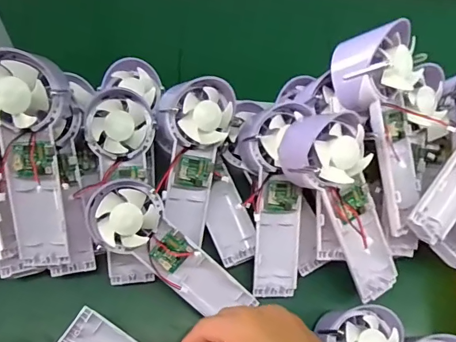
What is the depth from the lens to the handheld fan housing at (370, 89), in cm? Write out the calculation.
Opposite edges: (354, 36), (406, 234)
Real size across the line of sight ≈ 17.9 cm
Apparent size = √((406 - 354)² + (234 - 36)²) = 205 px
Focal length ≈ 420 px
Depth = focal length × real size / apparent size = 420 × 17.9 / 205 = 36.7 cm
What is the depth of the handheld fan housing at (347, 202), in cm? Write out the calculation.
Opposite edges: (310, 116), (374, 300)
Real size across the line of sight ≈ 17.1 cm
Apparent size = √((374 - 310)² + (300 - 116)²) = 195 px
Depth = focal length × real size / apparent size = 420 × 17.1 / 195 = 36.8 cm
